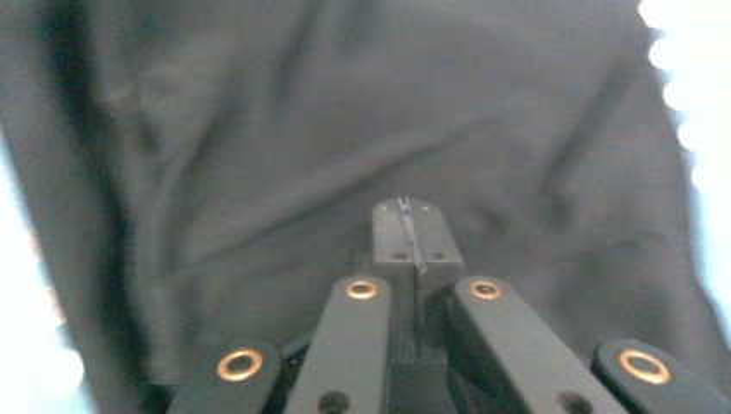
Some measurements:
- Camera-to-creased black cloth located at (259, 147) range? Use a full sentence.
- Along the camera's viewing axis, the creased black cloth located at (259, 147) is 12.4 cm out.
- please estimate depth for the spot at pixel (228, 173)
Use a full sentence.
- The depth of the spot at pixel (228, 173) is 12.2 cm.
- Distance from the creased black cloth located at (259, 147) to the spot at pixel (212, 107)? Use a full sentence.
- The 3D distance between the spot at pixel (212, 107) and the creased black cloth located at (259, 147) comes to 1.9 cm.
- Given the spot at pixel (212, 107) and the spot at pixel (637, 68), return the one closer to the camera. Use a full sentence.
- Of the spot at pixel (212, 107) and the spot at pixel (637, 68), the shallower in depth is the spot at pixel (212, 107).
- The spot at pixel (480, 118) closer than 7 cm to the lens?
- No.
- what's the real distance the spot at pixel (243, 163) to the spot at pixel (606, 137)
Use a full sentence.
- The estimated distance from the spot at pixel (606, 137) to the spot at pixel (243, 163) is 13.4 cm.
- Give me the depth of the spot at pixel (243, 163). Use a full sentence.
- The spot at pixel (243, 163) has a depth from the camera of 12.3 cm.
